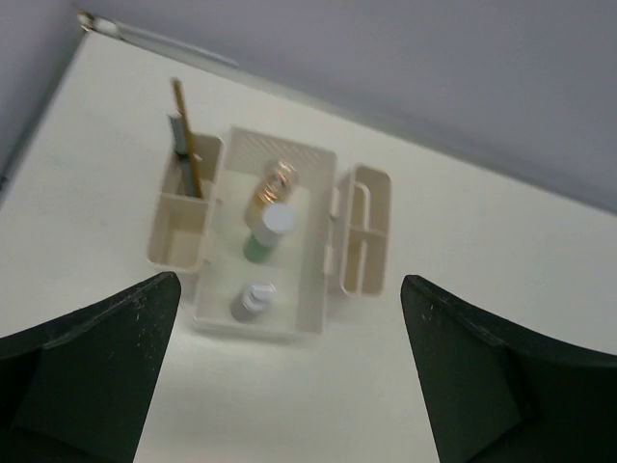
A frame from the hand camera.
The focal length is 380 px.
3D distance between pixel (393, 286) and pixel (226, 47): 0.401 meters
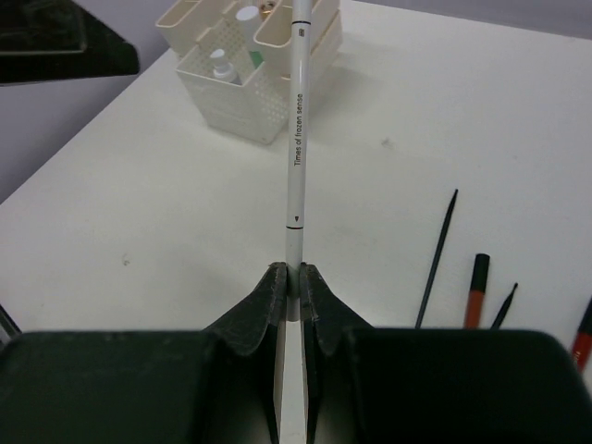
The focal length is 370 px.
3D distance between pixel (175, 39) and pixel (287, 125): 0.180 meters
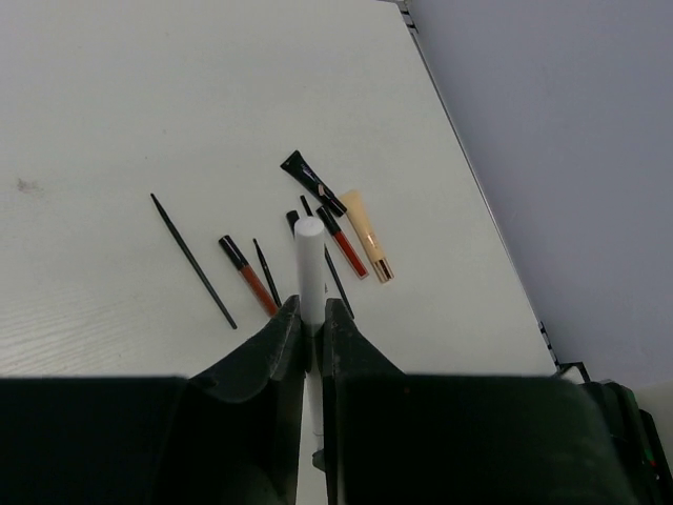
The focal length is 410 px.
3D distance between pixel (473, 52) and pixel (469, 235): 0.328 meters
